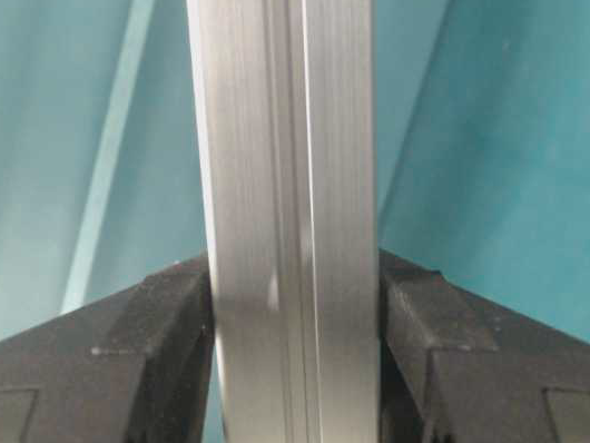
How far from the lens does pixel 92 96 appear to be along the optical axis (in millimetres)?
459

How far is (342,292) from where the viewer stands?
0.126m

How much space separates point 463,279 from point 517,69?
0.145 meters

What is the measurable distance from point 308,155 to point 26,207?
0.389 meters

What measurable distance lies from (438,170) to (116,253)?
0.223 m

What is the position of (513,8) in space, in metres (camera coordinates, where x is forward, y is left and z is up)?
(0.476, -0.140, 0.137)

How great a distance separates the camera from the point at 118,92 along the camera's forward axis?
1.511 ft

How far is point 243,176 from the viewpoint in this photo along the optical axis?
120 mm

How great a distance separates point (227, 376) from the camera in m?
0.130

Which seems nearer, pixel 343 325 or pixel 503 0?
pixel 343 325

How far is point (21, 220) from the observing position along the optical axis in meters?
0.467

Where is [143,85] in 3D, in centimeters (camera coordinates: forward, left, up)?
(46.2, 9.7, 8.7)

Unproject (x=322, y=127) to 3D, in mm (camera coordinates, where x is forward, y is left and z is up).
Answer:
(119, -4, 15)

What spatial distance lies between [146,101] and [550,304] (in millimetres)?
314

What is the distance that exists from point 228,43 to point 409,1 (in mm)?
380

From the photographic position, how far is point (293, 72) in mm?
117

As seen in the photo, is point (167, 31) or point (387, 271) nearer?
point (387, 271)

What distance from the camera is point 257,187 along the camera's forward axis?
12.1 cm

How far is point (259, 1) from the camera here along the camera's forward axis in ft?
0.372

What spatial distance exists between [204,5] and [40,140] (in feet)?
1.241

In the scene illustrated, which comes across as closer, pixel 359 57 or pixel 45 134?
pixel 359 57
